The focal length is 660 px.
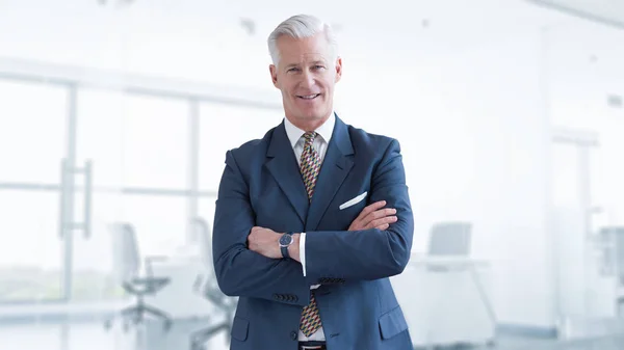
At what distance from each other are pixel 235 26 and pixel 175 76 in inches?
27.8

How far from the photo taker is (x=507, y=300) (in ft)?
21.8

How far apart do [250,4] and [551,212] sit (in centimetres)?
380

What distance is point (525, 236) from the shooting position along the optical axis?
266 inches

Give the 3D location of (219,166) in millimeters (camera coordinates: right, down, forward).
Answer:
(-855, -77, 6160)

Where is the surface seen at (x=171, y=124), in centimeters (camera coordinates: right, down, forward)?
(-129, -47, 607)

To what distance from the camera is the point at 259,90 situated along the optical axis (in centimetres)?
594

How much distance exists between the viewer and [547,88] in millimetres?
7195

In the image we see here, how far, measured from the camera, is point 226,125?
6.10 meters

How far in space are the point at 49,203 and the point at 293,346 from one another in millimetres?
4248

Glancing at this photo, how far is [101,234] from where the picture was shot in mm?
5215

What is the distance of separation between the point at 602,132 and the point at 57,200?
5.39 metres

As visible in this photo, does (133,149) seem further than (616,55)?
No

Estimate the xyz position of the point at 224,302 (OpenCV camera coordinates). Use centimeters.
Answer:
(-74, 108, 561)

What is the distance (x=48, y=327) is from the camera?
5191 millimetres

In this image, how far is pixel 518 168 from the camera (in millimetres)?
6727

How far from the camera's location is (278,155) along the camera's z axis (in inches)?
57.8

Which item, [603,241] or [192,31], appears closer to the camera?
[192,31]

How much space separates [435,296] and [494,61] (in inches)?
100

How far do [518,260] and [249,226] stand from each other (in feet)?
18.8

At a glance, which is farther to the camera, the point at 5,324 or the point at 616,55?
the point at 616,55
